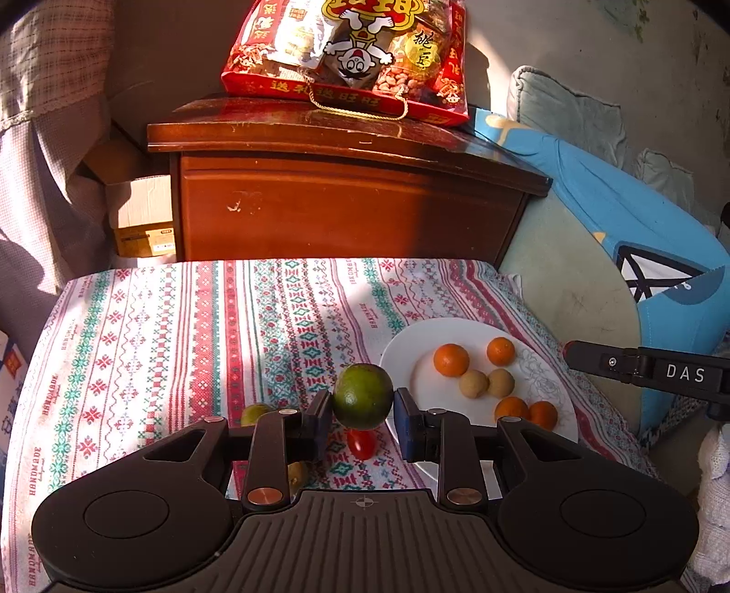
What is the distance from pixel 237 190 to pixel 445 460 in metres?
0.339

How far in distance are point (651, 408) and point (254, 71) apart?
26.98 inches

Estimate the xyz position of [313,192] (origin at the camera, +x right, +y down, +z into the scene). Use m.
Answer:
(-0.058, -0.133, 0.351)

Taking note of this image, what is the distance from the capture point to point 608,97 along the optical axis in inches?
26.15

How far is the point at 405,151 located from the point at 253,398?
0.920 feet

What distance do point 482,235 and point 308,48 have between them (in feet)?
1.247

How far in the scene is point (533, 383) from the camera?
320 millimetres

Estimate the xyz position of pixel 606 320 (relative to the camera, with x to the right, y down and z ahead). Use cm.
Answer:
(28.0, 0.7, 32.7)

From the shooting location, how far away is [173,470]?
0.208 feet

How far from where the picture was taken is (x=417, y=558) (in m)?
0.043

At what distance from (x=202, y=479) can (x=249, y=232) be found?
338 mm

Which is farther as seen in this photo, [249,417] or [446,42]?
[446,42]

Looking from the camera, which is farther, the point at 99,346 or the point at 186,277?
the point at 186,277

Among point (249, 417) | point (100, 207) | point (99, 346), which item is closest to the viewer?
point (249, 417)

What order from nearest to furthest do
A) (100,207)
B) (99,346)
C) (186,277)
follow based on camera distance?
(99,346)
(186,277)
(100,207)

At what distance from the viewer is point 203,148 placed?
0.896ft

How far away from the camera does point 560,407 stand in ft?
0.963

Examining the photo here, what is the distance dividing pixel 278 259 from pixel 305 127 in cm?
14.8

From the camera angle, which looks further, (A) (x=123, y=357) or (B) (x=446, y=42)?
(B) (x=446, y=42)

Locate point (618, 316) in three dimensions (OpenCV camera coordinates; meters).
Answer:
(0.286, 0.002, 0.310)

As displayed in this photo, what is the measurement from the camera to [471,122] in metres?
0.555

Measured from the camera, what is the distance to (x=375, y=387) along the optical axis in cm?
14.5

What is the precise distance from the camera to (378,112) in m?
0.497
